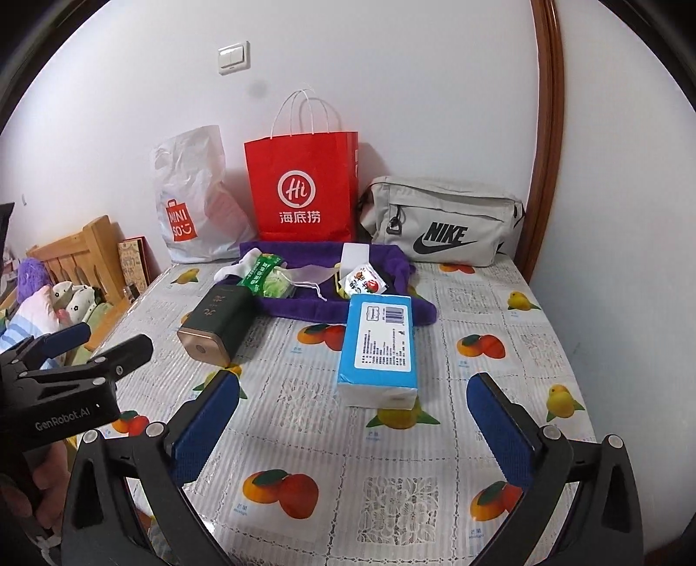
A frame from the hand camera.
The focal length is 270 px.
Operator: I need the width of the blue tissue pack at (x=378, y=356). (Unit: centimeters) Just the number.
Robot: 8.6
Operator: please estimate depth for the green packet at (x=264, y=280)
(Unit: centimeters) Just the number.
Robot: 46.3
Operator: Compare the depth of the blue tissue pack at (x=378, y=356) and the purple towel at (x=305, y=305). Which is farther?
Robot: purple towel
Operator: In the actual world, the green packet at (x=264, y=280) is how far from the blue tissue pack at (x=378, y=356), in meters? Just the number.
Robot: 0.266
